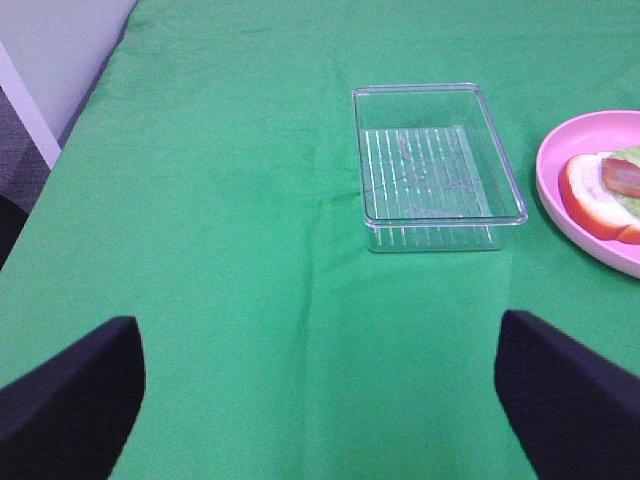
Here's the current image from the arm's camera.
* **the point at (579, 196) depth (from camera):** 45 cm.
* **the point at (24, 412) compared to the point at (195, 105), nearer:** The point at (24, 412).
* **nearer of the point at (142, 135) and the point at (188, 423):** The point at (188, 423).
